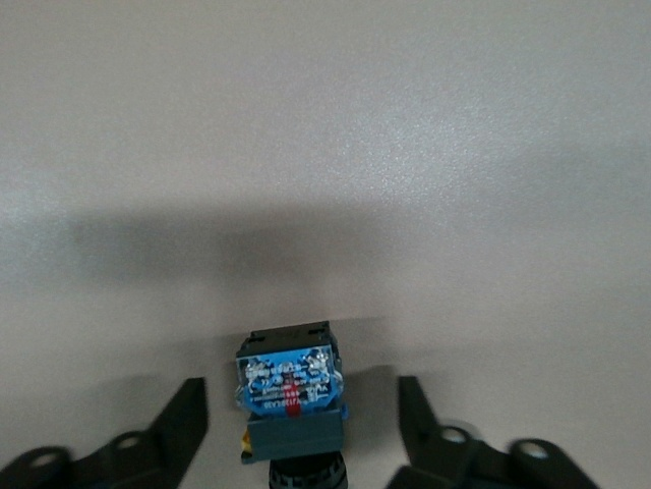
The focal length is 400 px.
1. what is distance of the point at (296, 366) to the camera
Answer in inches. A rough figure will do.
around 5 inches
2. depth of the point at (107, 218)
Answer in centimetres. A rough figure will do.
around 15 centimetres
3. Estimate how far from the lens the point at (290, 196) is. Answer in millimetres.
around 153 millimetres
